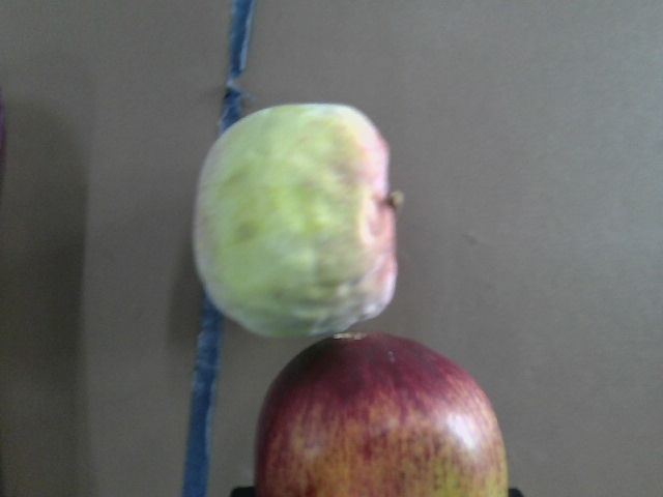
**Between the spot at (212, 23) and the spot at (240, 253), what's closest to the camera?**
It looks like the spot at (240, 253) is nearer.

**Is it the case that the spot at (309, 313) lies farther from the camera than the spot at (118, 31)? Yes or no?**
no

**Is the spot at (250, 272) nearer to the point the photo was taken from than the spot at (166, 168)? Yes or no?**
yes

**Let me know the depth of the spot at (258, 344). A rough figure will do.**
About 20cm from the camera.

